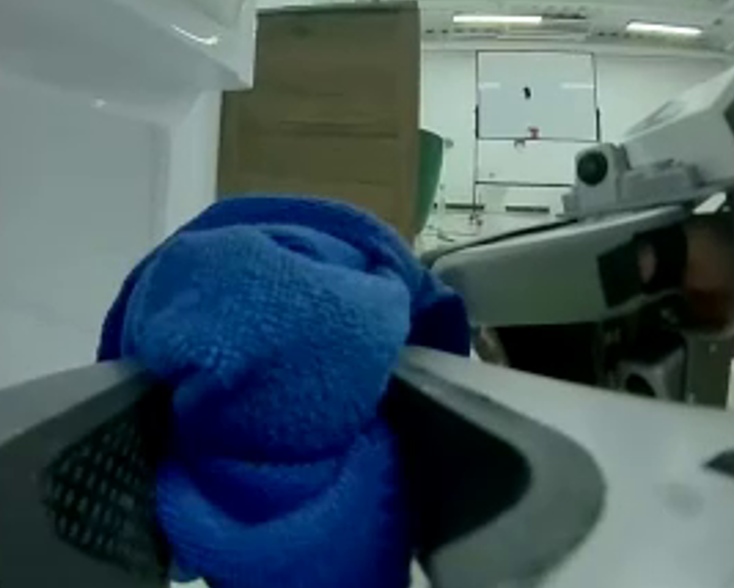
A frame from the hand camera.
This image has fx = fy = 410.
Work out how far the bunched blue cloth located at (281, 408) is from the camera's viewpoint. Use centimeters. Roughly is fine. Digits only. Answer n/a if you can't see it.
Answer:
9
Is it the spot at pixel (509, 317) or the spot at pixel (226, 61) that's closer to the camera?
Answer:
spot at pixel (509, 317)
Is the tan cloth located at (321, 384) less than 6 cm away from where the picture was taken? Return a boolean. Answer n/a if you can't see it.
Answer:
n/a
